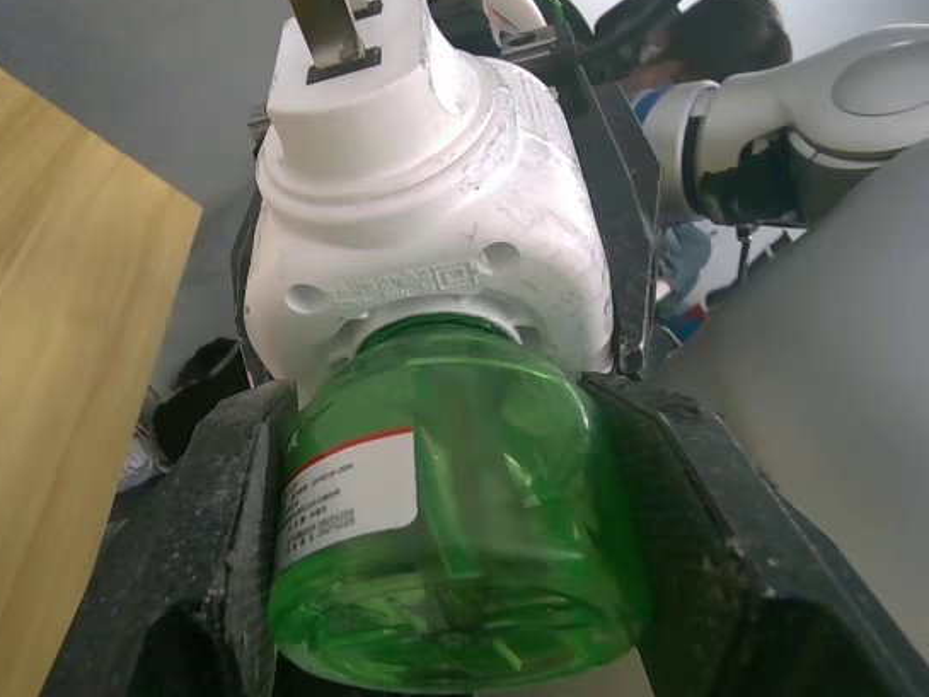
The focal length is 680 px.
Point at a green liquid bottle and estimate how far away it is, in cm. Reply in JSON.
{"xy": [457, 549], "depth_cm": 6.6}
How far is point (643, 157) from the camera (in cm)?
12.5
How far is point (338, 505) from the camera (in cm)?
7.2
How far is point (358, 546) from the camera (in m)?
0.069
